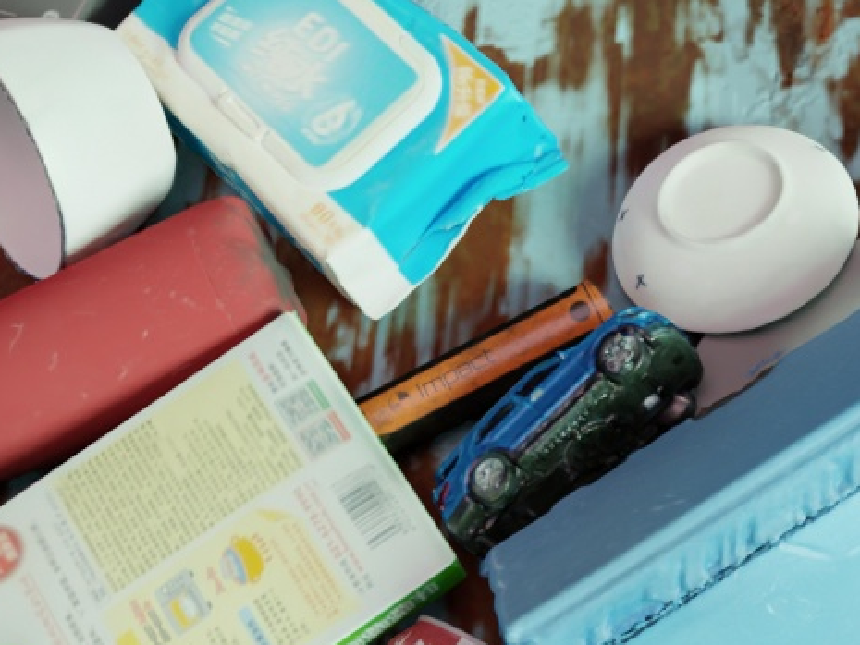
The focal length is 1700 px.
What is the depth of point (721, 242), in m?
0.681
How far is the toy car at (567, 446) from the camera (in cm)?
66.1
